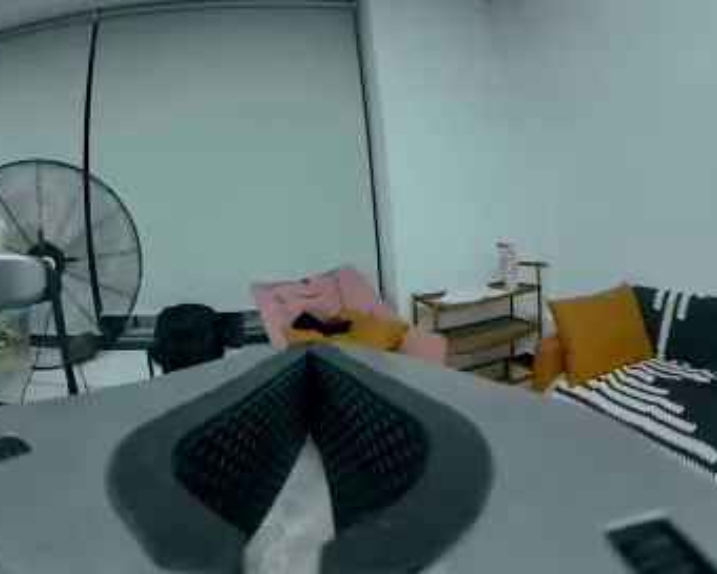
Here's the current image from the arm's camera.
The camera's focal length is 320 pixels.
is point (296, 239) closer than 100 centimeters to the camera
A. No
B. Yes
A. No

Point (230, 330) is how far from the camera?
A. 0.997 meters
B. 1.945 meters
B. 1.945 meters

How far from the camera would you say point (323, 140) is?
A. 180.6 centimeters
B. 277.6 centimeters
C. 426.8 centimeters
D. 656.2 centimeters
A. 180.6 centimeters

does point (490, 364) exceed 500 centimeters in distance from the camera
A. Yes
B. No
B. No

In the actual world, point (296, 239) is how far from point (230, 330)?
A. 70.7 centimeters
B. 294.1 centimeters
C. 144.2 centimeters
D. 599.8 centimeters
A. 70.7 centimeters

